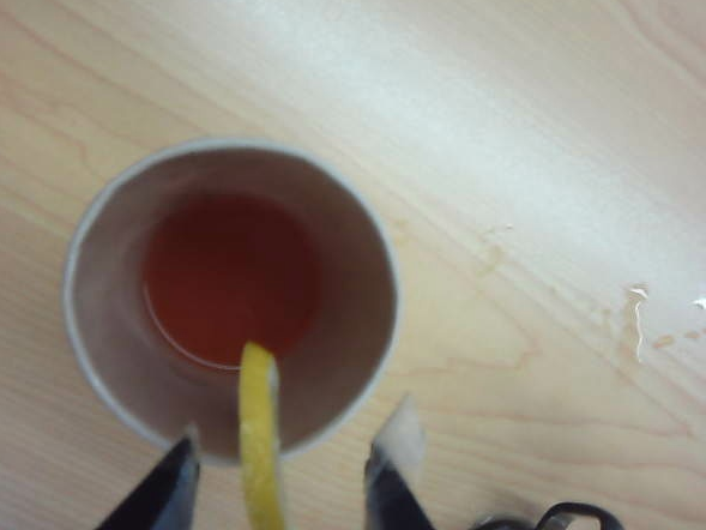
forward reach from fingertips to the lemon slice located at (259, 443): 7mm
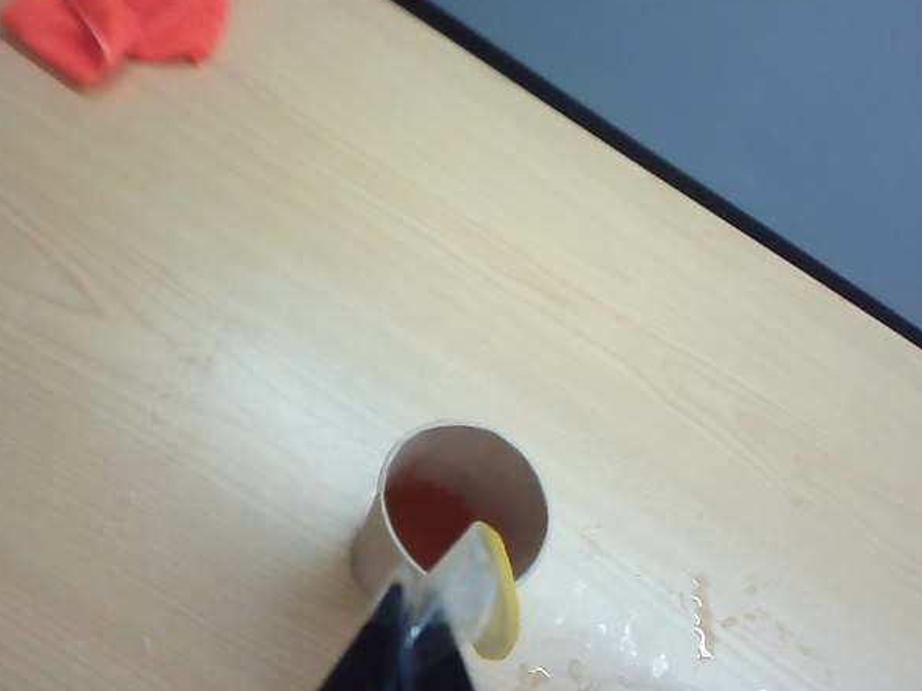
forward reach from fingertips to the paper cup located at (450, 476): 205mm
